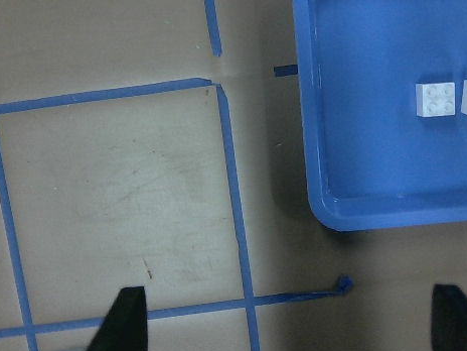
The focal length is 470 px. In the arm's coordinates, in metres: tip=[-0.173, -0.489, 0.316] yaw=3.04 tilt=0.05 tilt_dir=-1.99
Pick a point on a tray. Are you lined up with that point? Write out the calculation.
Tray: at (364, 81)
Spot straight below the gripper: (265, 157)
Gap right in the picture ≈ 0.103 m
Gap up in the picture ≈ 0.077 m
Picture right, in the arm's axes = (cos(yaw), sin(yaw)) = (cos(3.04), sin(3.04)) = (-0.995, 0.101)
Picture up, in the arm's axes = (-sin(yaw), cos(yaw)) = (-0.101, -0.995)
Move = gap right × picture right + gap up × picture up = 0.103 × (-0.995, 0.101) + 0.077 × (-0.101, -0.995) = (-0.110, -0.066) m
Target = tip + move = (-0.173, -0.489) + (-0.110, -0.066) = (-0.283, -0.555) m
Length of the move = √((-0.110)² + (-0.066)²) = 0.128 m
Lined up (within 0.02 m)? 0.128 ≥ 0.02, so no
